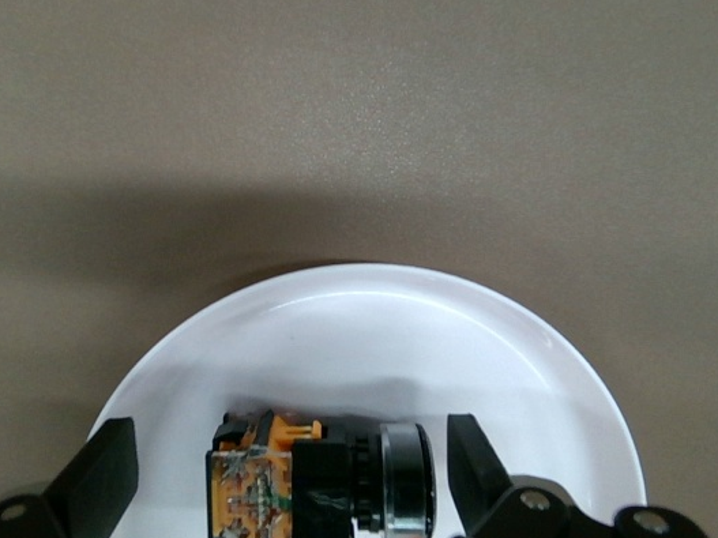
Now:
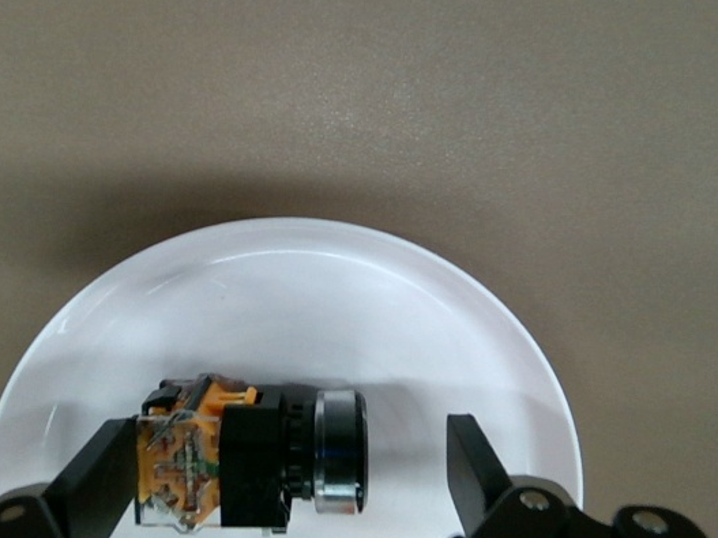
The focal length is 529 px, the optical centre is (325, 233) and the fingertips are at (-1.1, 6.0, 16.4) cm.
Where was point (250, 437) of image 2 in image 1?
[320, 472]
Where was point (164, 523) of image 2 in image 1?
out of view
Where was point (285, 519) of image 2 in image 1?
out of view
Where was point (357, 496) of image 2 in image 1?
[427, 529]
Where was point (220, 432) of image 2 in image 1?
[292, 467]
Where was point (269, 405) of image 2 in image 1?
[335, 439]
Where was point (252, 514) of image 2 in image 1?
out of view
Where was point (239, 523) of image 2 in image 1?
out of view
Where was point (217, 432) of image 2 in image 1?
[289, 467]
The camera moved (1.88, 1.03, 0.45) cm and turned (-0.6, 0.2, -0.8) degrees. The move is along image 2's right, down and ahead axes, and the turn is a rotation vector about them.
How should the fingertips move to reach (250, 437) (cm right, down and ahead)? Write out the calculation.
Same point in image 1: (320, 472)
Lens distortion: small
With the camera's turn undone = (320, 472) rotated by (0.6, -0.2, 0.8) degrees = (315, 465)
Shift in x = 315 − 250 = 65 px
Pixels from centre = 315 − 325 = -10 px
Depth = (focal length × move right − pixels from centre × move ahead) / shift = (529 × 1.88 − (-10) × 0.45) / 65 = (994.52 − (-4.5)) / 65 = 999.02 / 65 = 15.4 cm
Right of the camera = (x − centre x) × depth / focal length = (250 − 325) × 15.4 / 529 = -2.2 cm
Down from the camera = (y − centre y) × depth / focal length = (437 − 233) × 15.4 / 529 = 5.9 cm
Offset = (right, down, depth) − fingertips = (-2.2, 5.9, 15.4) − (-1.1, 6.0, 16.4) = (-1.1, -0.1, -1.0) cm
Would the fingertips close on that exact spot? yes
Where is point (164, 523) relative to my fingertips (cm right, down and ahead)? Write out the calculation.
Same point in image 1: out of view, so can't triangulate
Estimated depth ≈ 15.3 cm
Right of the camera = (x − centre x) × depth / focal length = (164 − 325) × 15.3 / 529 = -4.7 cm
Down from the camera = (y − centre y) × depth / focal length = (523 − 233) × 15.3 / 529 = 8.4 cm
Offset = (right, down, depth) − fingertips = (-4.7, 8.4, 15.3) − (-1.1, 6.0, 16.4) = (-3.6, 2.4, -1.1) cm
Would the fingertips close on that exact spot? no
